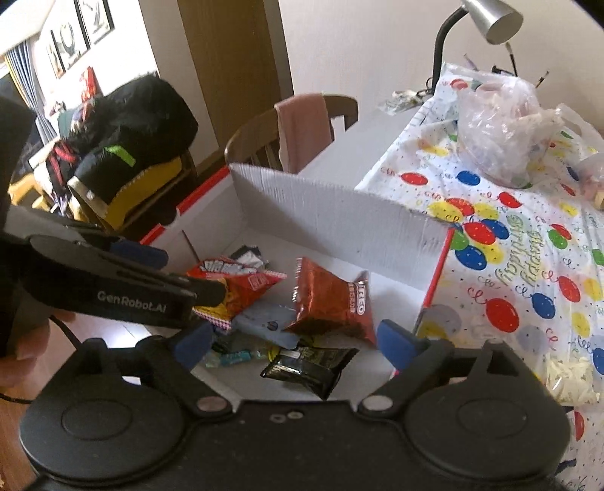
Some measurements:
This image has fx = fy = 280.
Depth reading at point <336, 313>? -> 0.24m, roughly.
Quick one: depth of point <187, 225>? -> It's roughly 0.31m from the lens.
Give me the depth of point <111, 83>. -> Roughly 1.64m.
quick check: point <175, 88> or point <413, 77> closer to cam? -> It's point <413, 77>.
Work out how far point <150, 127> is from point <163, 33>. -> ~0.69m
How far do you reckon point <111, 83> is from point <336, 313>? -> It comes to 2.60m.
0.94m — is point <163, 33> closer than that to the camera? Yes or no? -> No
Where along the depth axis is point <150, 127>, counting from the camera? -> Somewhere near 1.34m.
